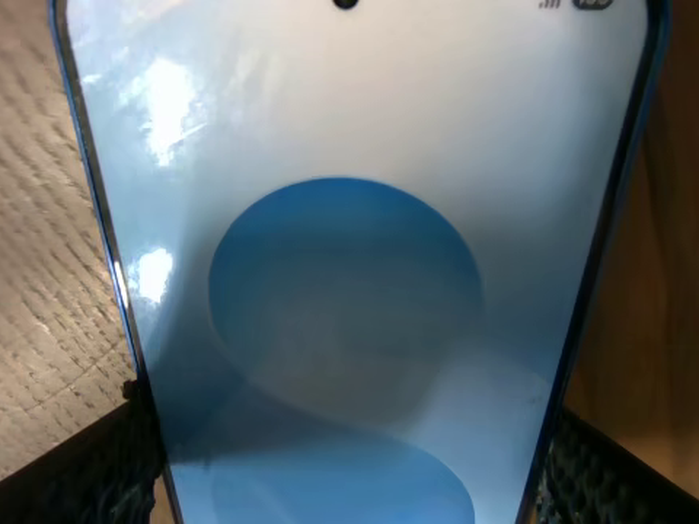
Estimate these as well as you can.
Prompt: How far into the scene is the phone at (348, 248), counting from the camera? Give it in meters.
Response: 0.071m

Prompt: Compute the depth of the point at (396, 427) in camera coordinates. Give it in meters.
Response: 0.086m

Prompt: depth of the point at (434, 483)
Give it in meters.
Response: 0.092m

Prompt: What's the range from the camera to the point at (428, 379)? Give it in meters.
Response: 0.081m

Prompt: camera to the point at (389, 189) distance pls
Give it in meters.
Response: 0.067m

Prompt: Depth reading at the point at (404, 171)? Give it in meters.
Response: 0.066m

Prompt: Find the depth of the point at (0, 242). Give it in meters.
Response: 0.084m

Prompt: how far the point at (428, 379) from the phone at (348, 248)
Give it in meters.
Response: 0.028m

